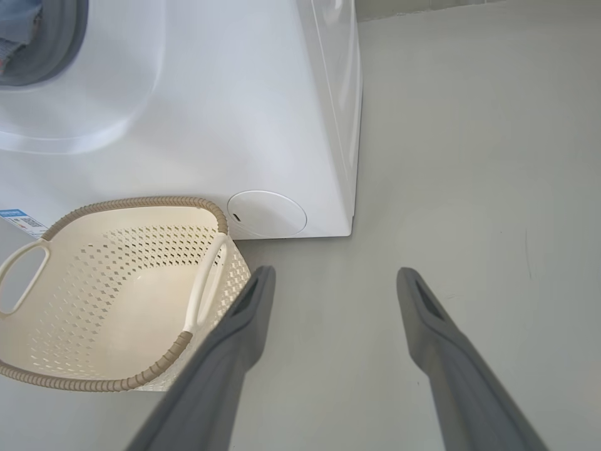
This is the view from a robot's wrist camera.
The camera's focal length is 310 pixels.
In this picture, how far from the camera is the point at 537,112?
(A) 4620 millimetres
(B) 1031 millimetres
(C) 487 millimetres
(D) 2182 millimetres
(C)
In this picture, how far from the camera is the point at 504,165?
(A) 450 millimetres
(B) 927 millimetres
(A)
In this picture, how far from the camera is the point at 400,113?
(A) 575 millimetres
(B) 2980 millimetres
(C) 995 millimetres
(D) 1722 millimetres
(A)
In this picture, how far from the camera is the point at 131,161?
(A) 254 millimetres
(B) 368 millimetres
(B)
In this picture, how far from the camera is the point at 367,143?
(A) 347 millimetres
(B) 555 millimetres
(B)
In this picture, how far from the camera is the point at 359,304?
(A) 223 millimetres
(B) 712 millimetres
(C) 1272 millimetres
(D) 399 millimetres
(D)
